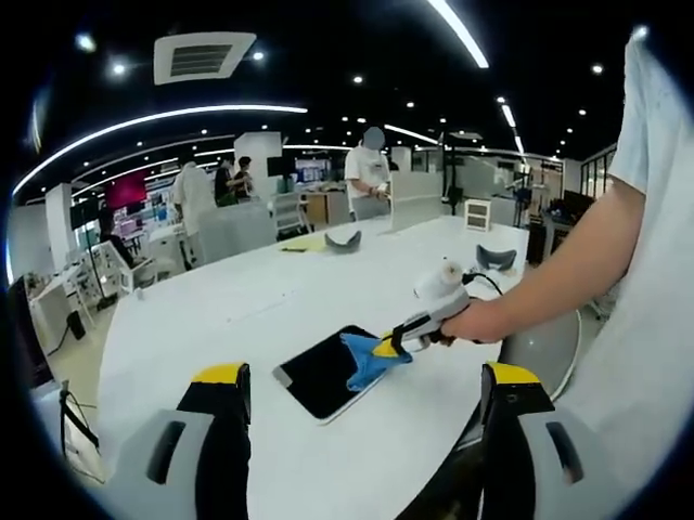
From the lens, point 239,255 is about 1.10 metres away.
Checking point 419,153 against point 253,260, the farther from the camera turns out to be point 419,153.
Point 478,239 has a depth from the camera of 1.23 metres.
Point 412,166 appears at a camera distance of 5.46 metres.
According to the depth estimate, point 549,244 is 2.33 metres from the camera.
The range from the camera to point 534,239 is 2.76 metres.
